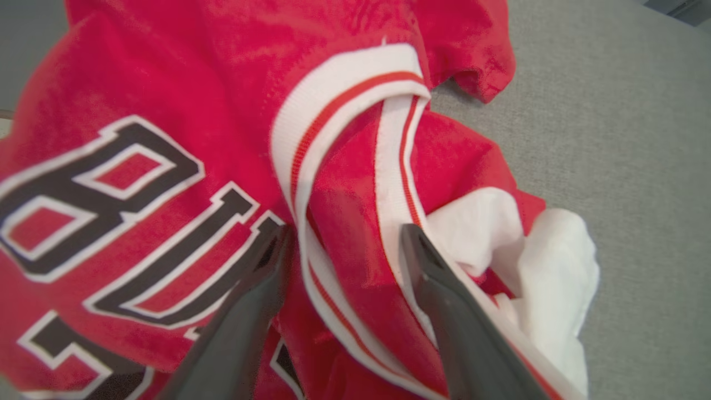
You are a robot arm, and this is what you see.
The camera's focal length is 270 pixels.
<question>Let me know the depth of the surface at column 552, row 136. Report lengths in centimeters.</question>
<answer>17.2</answer>
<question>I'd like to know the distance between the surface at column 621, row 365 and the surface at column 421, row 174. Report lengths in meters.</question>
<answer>0.174</answer>
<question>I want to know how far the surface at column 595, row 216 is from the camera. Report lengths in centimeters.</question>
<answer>16.6</answer>
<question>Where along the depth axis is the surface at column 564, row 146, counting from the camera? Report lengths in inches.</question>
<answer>6.8</answer>
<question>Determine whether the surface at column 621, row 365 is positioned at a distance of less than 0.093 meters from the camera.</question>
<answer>No.</answer>
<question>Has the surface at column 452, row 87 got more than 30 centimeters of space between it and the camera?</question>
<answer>No.</answer>
